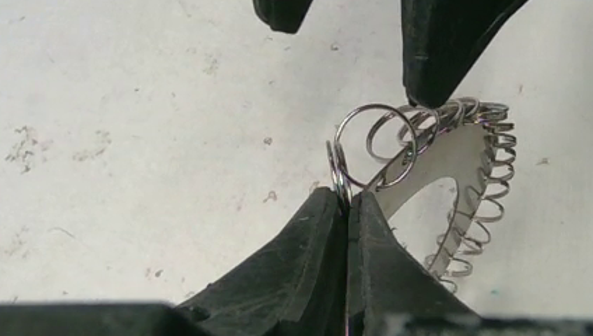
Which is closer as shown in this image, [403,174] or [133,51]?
[403,174]

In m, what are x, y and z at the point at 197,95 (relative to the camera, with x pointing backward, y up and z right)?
(-0.391, 0.046, -0.061)

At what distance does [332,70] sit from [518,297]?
0.176 m

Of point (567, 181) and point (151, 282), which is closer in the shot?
point (567, 181)

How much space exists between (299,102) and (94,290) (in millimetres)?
153

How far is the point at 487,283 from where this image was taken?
28.6cm

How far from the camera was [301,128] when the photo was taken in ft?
1.177

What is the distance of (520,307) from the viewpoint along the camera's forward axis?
276 mm

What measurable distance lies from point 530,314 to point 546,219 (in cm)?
5.0

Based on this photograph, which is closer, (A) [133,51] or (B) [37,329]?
(B) [37,329]

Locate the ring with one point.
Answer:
(414, 154)

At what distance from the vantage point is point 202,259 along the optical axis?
0.330 meters

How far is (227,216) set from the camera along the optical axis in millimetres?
341

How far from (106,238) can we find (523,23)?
0.277 meters

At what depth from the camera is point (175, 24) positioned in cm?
43.2

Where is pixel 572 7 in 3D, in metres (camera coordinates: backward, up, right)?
(-0.357, 0.100, 0.173)

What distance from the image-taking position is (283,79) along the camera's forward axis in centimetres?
38.2

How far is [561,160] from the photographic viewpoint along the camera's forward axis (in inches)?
12.12
